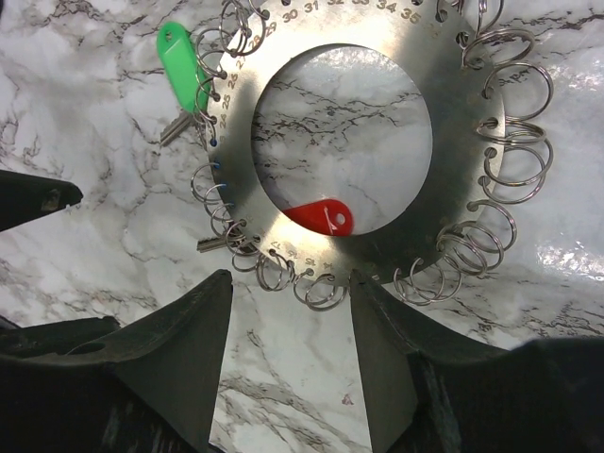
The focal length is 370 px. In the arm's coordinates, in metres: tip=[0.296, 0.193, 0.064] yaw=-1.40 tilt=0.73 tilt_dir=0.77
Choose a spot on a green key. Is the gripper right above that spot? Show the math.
Green key: at (175, 47)
Where the gripper would land: (331, 244)
Error right in the picture: about -0.092 m
Error up in the picture: about 0.099 m
Picture right, in the arm's axes = (cos(yaw), sin(yaw)) = (cos(-1.40), sin(-1.40)) = (0.170, -0.985)
Picture up, in the arm's axes = (-sin(yaw), cos(yaw)) = (0.985, 0.170)
Move = error right * picture right + error up * picture up = -0.092 * (0.170, -0.985) + 0.099 * (0.985, 0.170) = (0.082, 0.107) m
Goal = tip + move = (0.296, 0.193) + (0.082, 0.107) = (0.378, 0.300) m
Length of the move = sqrt(0.082^2 + 0.107^2) = 0.135 m
Lined up (within 0.02 m)? 0.135 >= 0.02, so no
